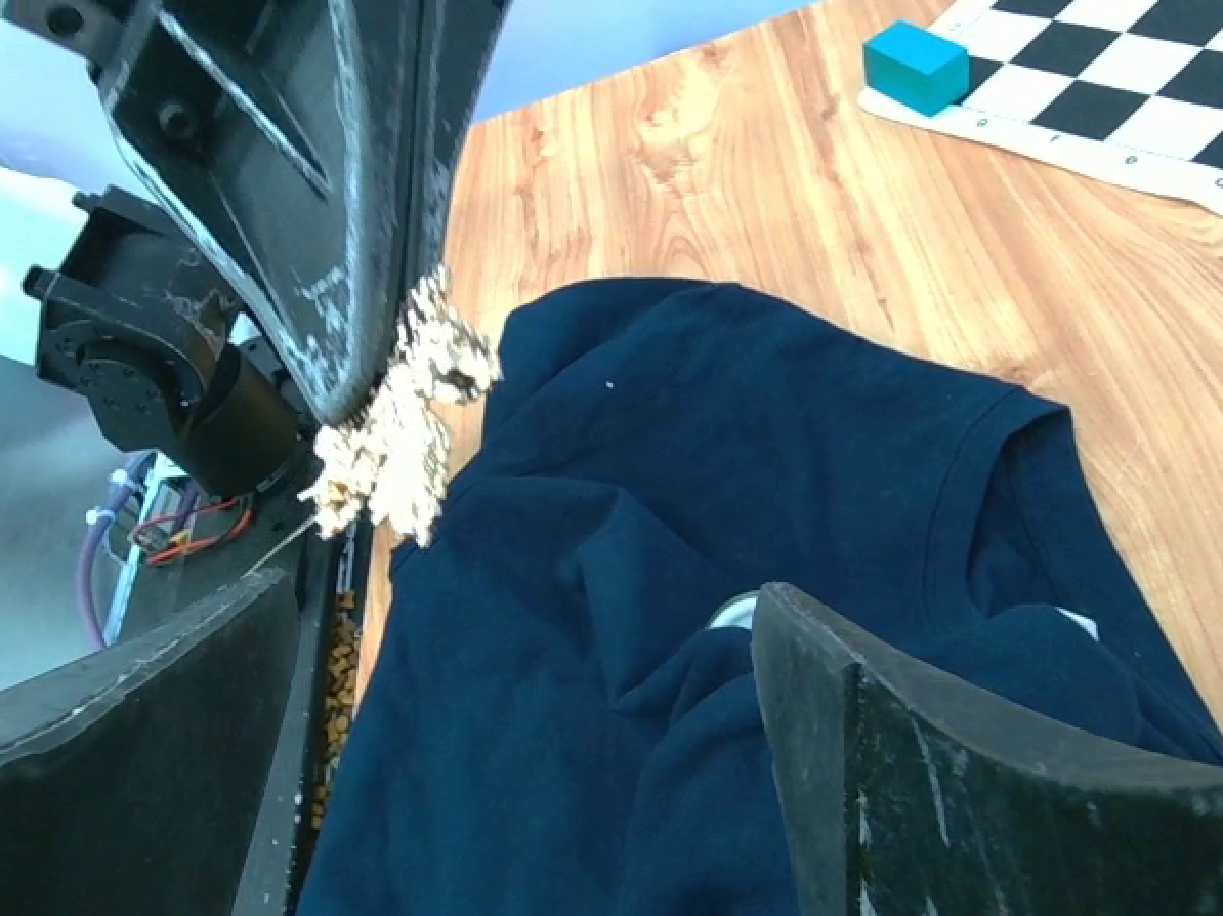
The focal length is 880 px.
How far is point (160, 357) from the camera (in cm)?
35.9
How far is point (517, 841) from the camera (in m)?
0.31
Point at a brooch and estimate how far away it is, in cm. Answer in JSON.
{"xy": [400, 410], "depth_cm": 12.7}
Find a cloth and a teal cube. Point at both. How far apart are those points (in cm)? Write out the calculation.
Cloth: pixel (722, 472), depth ≈ 36.5 cm
Teal cube: pixel (916, 64), depth ≈ 43.4 cm
Offset across the image ≈ 23.2 cm
Depth offset = 43.4 - 36.5 = 6.9 cm
Distance = √(offset across the image² + depth offset²) = √(23.2² + 6.9²) = 24.2 cm
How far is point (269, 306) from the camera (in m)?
0.14
